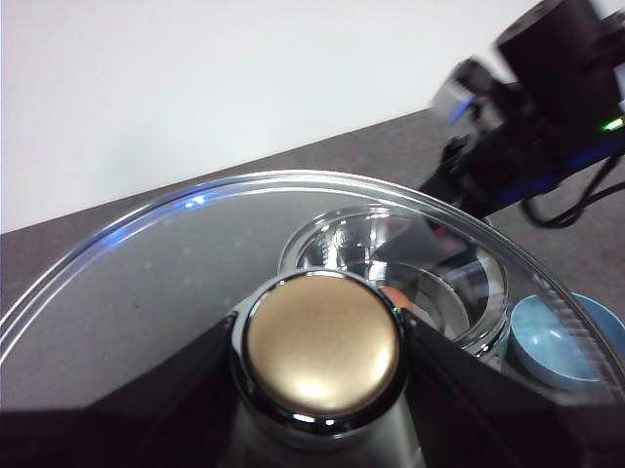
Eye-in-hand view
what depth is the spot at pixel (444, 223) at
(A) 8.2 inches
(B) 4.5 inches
(A) 8.2 inches

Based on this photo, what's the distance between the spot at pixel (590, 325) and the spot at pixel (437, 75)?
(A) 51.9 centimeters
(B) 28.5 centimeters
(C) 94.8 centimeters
(C) 94.8 centimeters

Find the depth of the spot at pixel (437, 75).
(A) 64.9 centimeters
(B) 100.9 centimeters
(B) 100.9 centimeters

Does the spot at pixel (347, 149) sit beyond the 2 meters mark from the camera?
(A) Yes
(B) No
(B) No

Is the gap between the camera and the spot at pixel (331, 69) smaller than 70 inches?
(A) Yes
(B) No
(A) Yes

